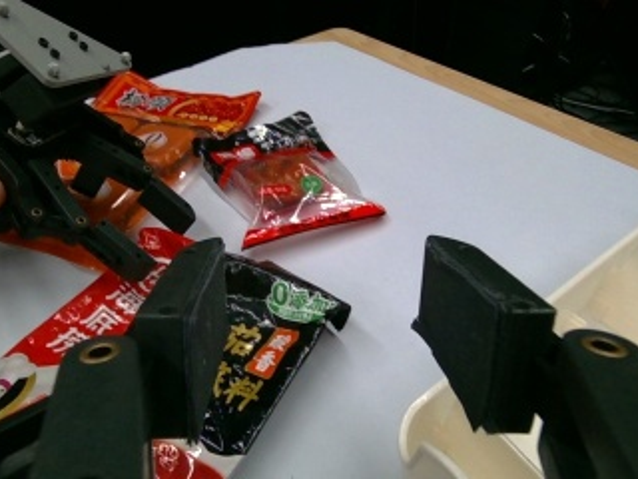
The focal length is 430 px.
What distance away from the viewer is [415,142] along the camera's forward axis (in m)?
0.402

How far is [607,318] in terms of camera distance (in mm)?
251

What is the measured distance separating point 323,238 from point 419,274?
0.072 meters

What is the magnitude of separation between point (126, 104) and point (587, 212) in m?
0.447

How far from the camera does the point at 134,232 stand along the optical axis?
322 mm

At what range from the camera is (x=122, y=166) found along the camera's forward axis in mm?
272

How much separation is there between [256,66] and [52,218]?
1.241ft

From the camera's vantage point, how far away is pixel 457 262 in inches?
3.55

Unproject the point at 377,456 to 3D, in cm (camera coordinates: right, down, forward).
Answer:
(2.8, 10.4, 21.0)

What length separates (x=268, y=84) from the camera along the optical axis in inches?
19.64

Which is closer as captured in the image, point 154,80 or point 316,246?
point 316,246

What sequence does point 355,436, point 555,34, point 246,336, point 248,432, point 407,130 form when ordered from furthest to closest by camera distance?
point 555,34 → point 407,130 → point 246,336 → point 355,436 → point 248,432

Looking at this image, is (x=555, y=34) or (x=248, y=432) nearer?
(x=248, y=432)

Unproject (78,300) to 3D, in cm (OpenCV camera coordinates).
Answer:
(-14.1, 3.6, 24.5)

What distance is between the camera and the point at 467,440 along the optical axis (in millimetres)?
172

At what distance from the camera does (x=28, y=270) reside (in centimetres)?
30.2

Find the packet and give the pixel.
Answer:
(266,350)

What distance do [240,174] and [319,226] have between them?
0.260 feet
